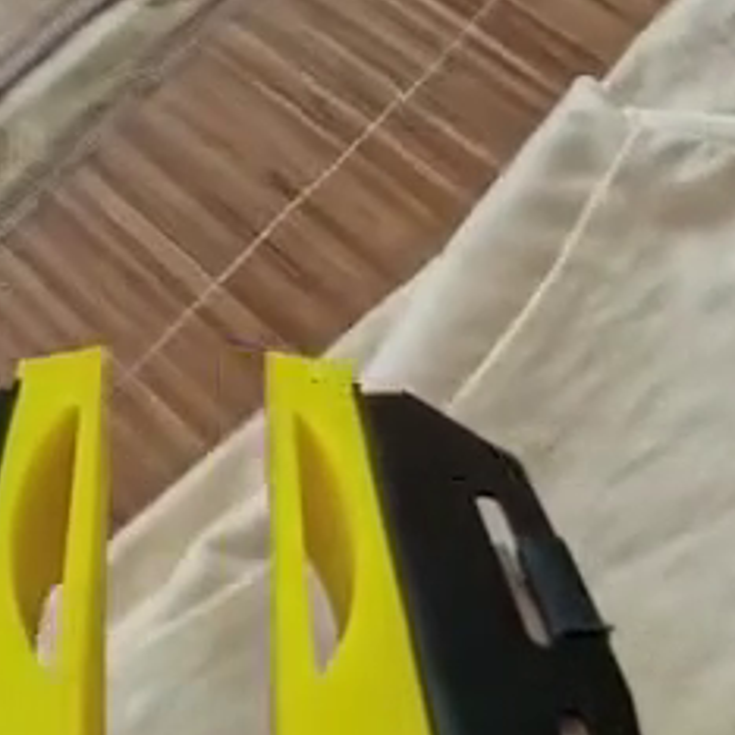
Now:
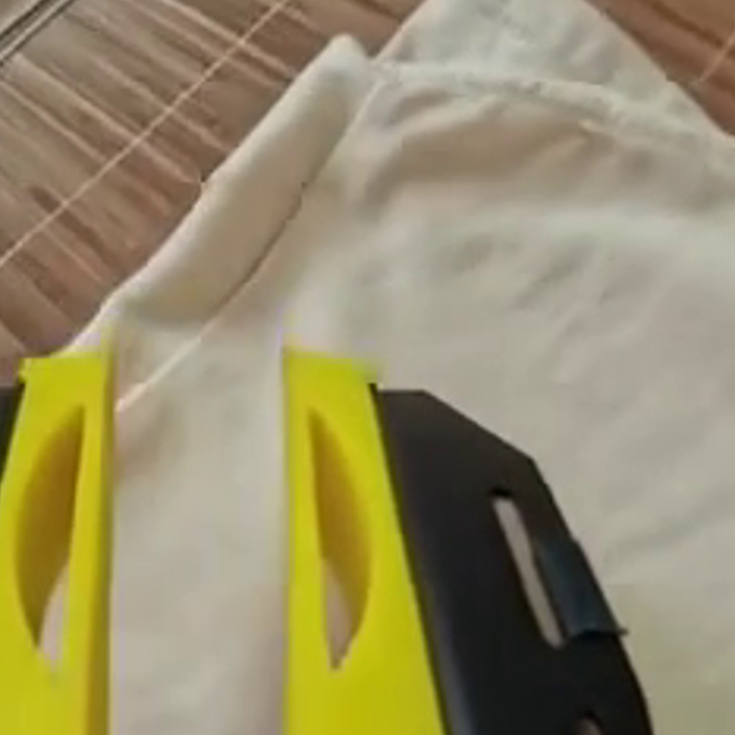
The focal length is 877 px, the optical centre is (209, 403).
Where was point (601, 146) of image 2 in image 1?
out of view
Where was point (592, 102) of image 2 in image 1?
out of view
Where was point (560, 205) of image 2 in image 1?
out of view
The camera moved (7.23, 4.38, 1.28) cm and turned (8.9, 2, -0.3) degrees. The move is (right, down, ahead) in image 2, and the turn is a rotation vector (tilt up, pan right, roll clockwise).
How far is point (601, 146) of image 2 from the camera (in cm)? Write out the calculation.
Same point in image 1: out of view, so can't triangulate
Estimated depth ≈ 23.2 cm
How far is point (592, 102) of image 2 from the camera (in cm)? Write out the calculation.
Same point in image 1: out of view, so can't triangulate
Estimated depth ≈ 23.3 cm
